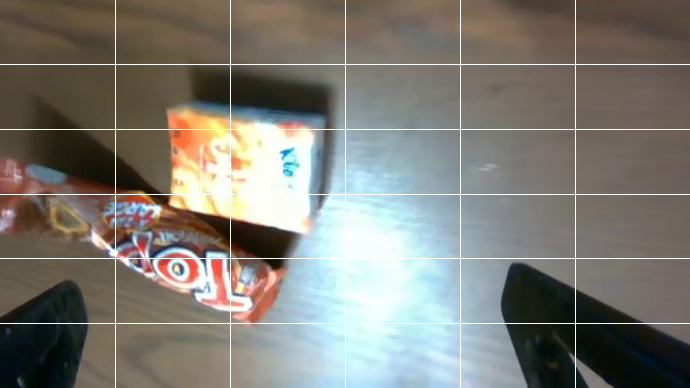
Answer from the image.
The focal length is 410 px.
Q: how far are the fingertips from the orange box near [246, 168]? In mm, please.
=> Something like 94 mm.
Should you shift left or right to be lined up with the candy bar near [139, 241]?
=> left
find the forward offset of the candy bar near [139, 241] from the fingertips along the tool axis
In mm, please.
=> 115 mm ahead.
